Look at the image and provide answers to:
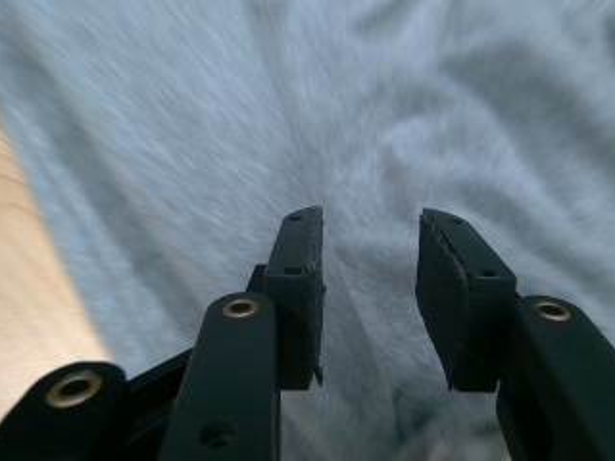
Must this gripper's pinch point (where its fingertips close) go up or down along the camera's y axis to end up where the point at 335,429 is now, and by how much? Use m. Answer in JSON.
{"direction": "down", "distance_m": 0.057}

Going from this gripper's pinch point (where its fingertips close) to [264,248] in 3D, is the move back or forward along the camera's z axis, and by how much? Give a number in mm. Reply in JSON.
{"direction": "forward", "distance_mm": 50}

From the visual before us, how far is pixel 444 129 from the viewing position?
0.607ft

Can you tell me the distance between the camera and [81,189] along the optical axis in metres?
0.17

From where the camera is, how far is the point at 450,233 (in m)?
0.09

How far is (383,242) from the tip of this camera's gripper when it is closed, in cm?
5.4

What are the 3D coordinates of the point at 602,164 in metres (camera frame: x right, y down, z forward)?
(0.134, -0.030, 0.180)

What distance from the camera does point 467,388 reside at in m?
0.08

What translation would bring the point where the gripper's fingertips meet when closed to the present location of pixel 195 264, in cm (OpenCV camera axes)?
(-5.8, 0.6, 4.7)

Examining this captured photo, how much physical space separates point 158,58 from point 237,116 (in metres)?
0.05

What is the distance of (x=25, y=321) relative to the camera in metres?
0.15

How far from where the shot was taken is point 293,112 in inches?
7.64

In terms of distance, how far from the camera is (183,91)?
199mm

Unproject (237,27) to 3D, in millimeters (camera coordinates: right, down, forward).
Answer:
(-36, -106, 220)

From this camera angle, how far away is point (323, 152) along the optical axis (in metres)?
0.18

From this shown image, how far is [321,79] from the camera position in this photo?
0.656 ft

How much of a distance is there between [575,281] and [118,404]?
0.16m

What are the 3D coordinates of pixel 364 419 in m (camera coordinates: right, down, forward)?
(0.019, 0.062, 0.135)

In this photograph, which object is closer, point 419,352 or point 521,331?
point 521,331

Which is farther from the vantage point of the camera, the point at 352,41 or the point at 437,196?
the point at 352,41

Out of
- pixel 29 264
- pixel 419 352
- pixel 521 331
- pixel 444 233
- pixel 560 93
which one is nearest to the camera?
pixel 521 331

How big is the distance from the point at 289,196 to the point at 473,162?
8.2cm

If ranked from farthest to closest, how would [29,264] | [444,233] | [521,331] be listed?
[29,264], [444,233], [521,331]

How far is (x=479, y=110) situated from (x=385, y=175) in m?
0.06

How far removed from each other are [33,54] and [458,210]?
0.689 ft

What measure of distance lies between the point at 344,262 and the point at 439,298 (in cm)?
7.2
